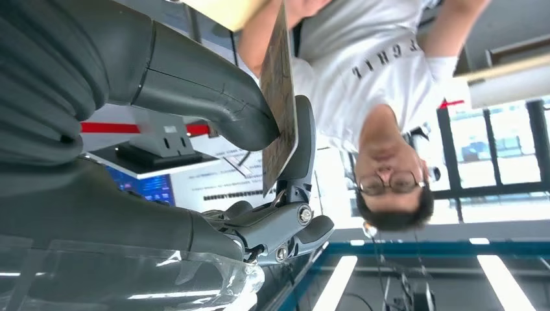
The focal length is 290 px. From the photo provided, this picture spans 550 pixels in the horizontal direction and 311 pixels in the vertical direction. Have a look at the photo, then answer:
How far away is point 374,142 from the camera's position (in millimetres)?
766

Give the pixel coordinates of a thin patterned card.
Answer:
(280, 97)

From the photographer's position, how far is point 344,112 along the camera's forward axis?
0.814 meters

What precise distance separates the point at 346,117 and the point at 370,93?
9.2 centimetres

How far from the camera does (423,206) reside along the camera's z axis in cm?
69.9

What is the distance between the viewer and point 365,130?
0.808 meters

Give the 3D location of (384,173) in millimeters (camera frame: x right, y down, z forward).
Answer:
(267, 48, 713)

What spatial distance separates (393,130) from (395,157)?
0.097 meters

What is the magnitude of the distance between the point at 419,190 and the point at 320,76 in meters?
0.390

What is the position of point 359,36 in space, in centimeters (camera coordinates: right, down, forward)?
(22.5, -31.7, 77.6)

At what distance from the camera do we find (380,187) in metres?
0.719

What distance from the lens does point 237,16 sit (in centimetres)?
62.2

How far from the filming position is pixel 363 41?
78.0 centimetres

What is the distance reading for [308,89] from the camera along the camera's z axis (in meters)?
0.791
